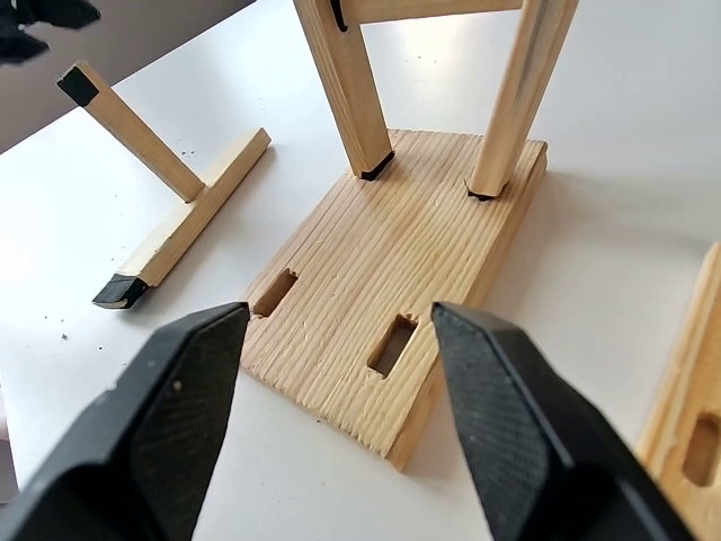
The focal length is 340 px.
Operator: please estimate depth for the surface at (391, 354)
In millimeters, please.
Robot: Depth: 177 millimeters.
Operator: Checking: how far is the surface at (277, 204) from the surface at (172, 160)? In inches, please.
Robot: Looks like 3.7 inches.
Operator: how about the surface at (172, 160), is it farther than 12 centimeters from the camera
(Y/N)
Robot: Y.
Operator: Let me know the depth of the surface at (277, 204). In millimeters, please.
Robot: The depth is 309 millimeters.
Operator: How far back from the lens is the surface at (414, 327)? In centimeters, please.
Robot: Estimated at 18.1 centimeters.
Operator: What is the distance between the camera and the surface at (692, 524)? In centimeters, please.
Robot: About 10.8 centimeters.
